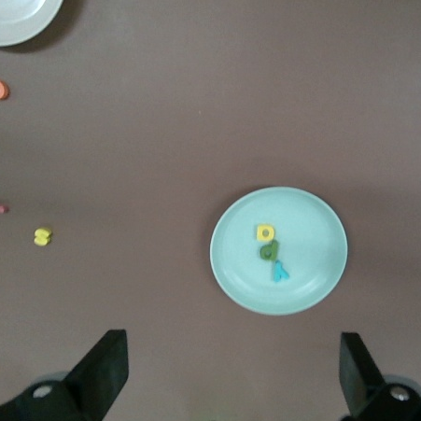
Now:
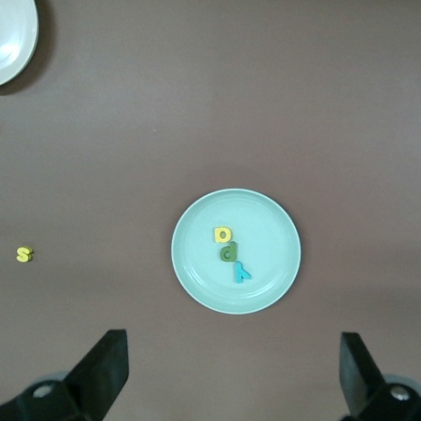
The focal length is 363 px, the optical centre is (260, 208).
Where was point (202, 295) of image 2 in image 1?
[237, 292]
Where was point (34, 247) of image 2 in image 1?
[53, 230]
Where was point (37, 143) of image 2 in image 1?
[61, 114]
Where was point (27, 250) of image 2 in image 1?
[46, 233]
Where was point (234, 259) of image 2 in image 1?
[274, 258]
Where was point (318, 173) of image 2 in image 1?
[375, 175]
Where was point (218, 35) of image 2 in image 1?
[285, 7]
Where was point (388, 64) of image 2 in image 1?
out of view
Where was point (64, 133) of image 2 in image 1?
[94, 106]
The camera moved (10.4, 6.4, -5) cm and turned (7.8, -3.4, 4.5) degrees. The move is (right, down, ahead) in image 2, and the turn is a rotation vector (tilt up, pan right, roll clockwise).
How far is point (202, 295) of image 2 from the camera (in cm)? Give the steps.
Match in image 1: (237, 292)
Lens distortion: small
Without the rotation = (237, 292) rotated by (-7.8, 3.4, -4.5) degrees = (267, 347)
Parallax in x = 267 - 202 = 65 px
Pixels from centre = 267 - 260 = 7 px
Depth = (focal length * move right - pixels from centre * move ahead) / parallax = (363 * 10.4 - 7 * (-5)) / 65 = (3775.2 - (-35)) / 65 = 3810.2 / 65 = 58.6 cm
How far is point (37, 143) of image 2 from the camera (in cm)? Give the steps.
Match in image 1: (61, 114)
Lens distortion: small
Without the rotation = (61, 114) rotated by (-7.8, 3.4, -4.5) degrees = (88, 181)
Parallax in x = 88 - 37 = 51 px
Pixels from centre = 88 - 260 = -172 px
Depth = (focal length * move right - pixels from centre * move ahead) / parallax = (363 * 10.4 - (-172) * (-5)) / 51 = (3775.2 - 860) / 51 = 2915.2 / 51 = 57.2 cm
